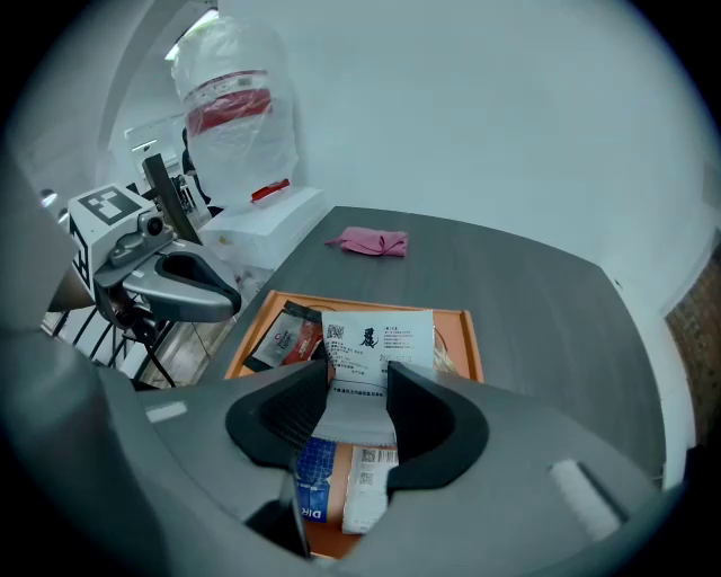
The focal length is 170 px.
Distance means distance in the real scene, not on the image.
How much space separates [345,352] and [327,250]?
0.32 metres

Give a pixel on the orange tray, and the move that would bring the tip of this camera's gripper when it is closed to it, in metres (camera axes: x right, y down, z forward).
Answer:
(465,338), offset (0.118, 0.006, 0.050)

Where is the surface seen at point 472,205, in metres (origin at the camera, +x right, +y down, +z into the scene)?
(0.349, -0.237, 0.447)

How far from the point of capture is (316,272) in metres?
0.34

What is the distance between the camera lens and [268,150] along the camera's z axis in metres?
0.28

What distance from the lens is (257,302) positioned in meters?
0.29

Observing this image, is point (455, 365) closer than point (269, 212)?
Yes

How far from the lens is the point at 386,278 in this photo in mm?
324

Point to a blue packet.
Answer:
[316,481]

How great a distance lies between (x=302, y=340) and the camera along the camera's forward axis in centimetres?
16.5

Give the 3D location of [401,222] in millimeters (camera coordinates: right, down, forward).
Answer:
(123, -176, 482)

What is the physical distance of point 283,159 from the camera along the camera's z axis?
325 mm

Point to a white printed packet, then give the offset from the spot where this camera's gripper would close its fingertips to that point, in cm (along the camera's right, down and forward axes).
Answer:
[366,354], offset (1.1, -0.6, -0.2)

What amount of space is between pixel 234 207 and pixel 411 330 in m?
0.48

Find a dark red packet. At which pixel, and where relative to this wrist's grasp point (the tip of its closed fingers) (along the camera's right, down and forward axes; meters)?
[284,336], offset (-0.073, 0.005, 0.062)

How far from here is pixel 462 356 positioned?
5.77 inches

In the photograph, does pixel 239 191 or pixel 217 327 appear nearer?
pixel 239 191

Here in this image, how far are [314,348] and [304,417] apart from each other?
88mm

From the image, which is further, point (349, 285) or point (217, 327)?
point (217, 327)

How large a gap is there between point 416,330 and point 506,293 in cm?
31.8

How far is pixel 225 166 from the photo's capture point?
255mm
